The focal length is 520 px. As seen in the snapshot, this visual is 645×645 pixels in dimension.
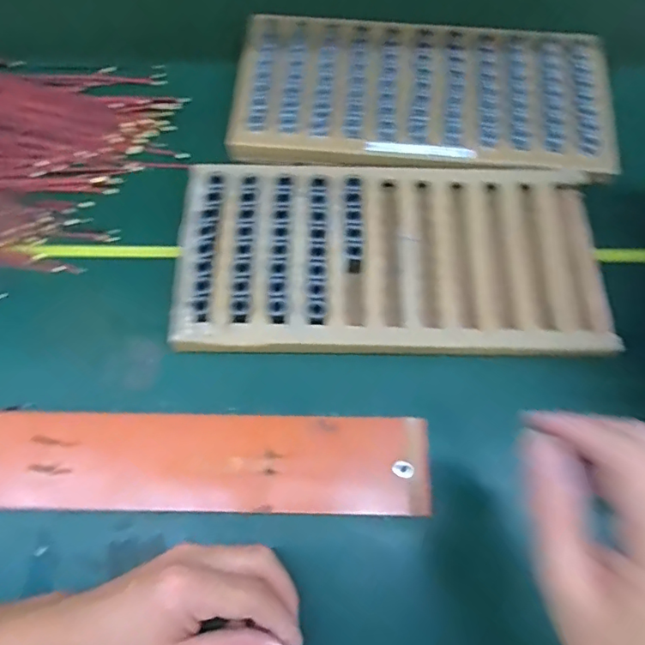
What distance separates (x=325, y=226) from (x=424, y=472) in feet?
0.71

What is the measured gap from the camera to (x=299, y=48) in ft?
1.73

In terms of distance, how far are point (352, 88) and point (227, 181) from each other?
0.16 meters

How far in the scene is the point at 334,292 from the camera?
427mm

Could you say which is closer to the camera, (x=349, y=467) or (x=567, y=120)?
(x=349, y=467)

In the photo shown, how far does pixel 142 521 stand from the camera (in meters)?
0.39

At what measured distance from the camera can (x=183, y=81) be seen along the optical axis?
0.55 m

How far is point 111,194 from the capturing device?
1.631 ft

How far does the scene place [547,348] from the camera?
0.42m

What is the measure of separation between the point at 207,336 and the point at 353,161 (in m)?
0.21

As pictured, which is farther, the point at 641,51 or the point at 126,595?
the point at 641,51

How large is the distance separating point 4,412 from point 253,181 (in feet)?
0.93

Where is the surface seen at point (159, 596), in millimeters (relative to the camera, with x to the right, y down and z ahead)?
(-96, 162, 305)

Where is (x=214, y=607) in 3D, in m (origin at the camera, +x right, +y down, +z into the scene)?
(-0.065, 0.171, 0.311)

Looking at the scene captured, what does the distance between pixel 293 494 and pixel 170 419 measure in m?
0.11

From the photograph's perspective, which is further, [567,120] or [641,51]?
[641,51]

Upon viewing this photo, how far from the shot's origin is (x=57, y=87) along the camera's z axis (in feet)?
1.76

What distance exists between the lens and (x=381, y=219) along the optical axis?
0.45 metres

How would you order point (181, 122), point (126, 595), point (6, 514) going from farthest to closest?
point (181, 122) > point (6, 514) > point (126, 595)

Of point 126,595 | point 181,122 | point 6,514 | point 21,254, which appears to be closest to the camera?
point 126,595

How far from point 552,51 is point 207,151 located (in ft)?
1.20

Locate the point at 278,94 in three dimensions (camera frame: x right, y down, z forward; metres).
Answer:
(-0.044, -0.225, 0.506)

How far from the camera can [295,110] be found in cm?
50.1
